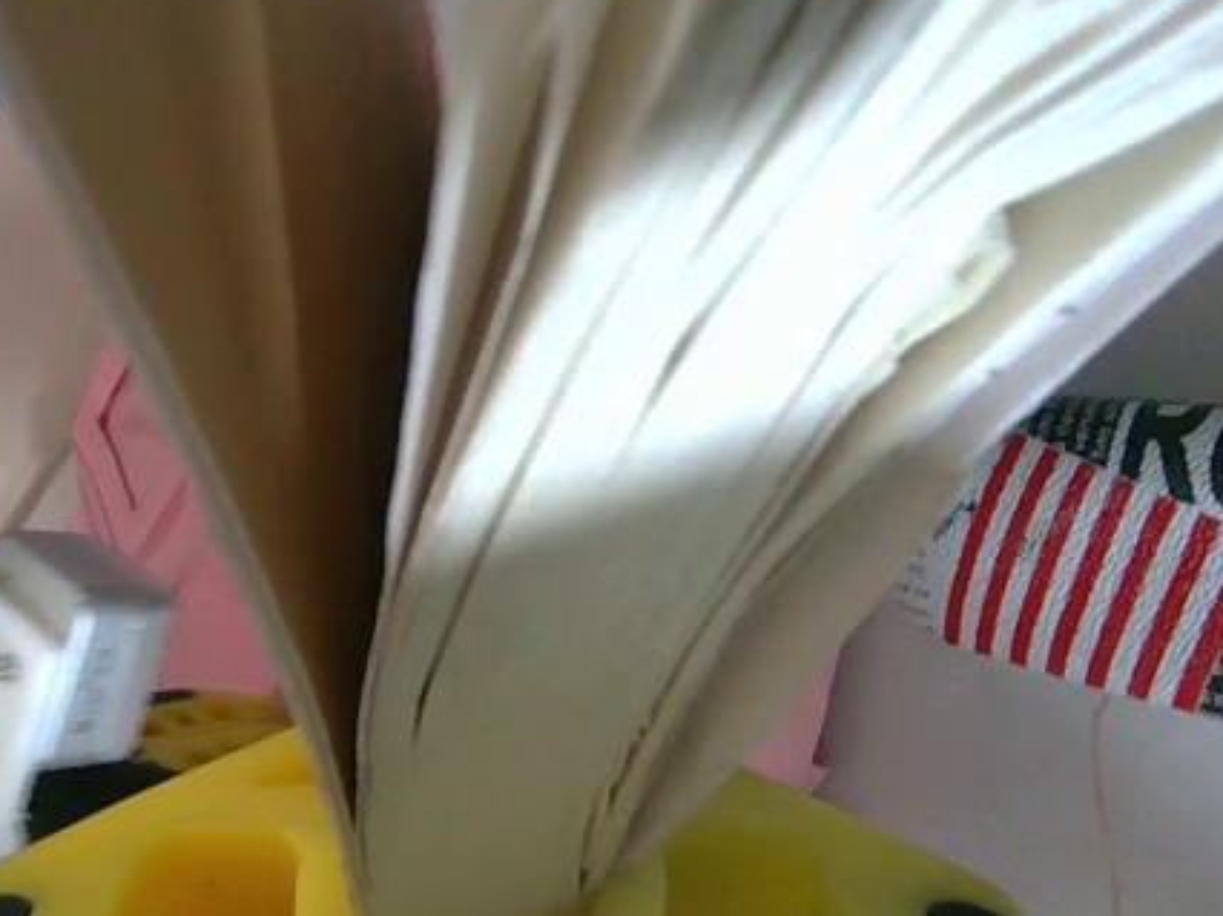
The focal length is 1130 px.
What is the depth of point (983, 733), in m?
0.266
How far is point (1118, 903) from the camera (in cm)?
23.7
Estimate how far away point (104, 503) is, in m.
0.544
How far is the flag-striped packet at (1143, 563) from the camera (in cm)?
22.1
